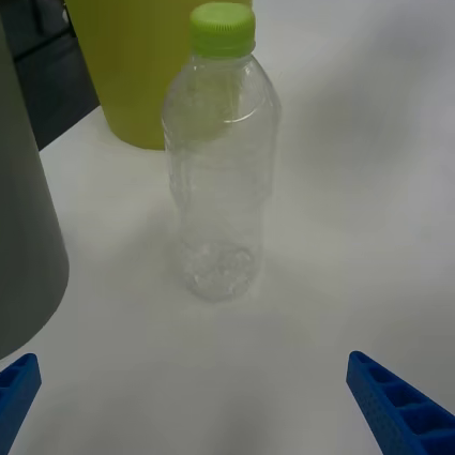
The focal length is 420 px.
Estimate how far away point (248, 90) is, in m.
0.21
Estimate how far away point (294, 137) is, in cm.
45.8
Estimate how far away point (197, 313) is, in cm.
32.4
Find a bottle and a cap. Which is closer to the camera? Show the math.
Bottle: at (220, 125), depth ≈ 21.4 cm
Cap: at (211, 30), depth ≈ 18.8 cm
Depths: 18.8 < 21.4
Closer: cap
